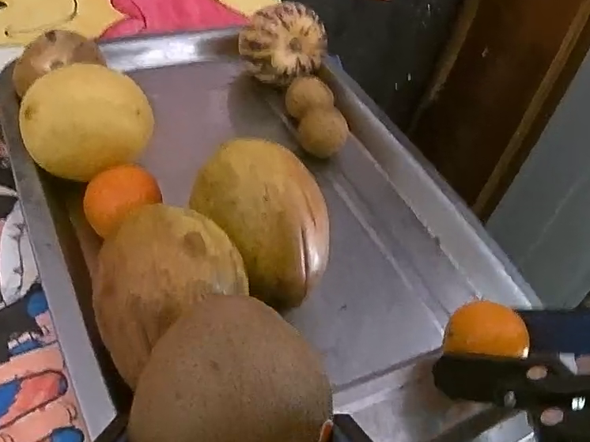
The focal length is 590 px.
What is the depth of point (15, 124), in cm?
26.7
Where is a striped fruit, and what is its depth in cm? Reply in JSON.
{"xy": [285, 39], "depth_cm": 31.4}
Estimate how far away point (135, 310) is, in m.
0.177
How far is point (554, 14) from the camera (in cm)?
67.0
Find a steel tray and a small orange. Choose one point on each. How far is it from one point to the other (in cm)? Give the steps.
Steel tray: at (408, 257), depth ≈ 27.3 cm
Small orange: at (127, 186), depth ≈ 23.4 cm
Offset across the image ≈ 13.0 cm
Depth offset = 27.3 − 23.4 = 3.9 cm
Distance = √(offset across the image² + depth offset²) = √(13.0² + 3.9²) = 13.6 cm
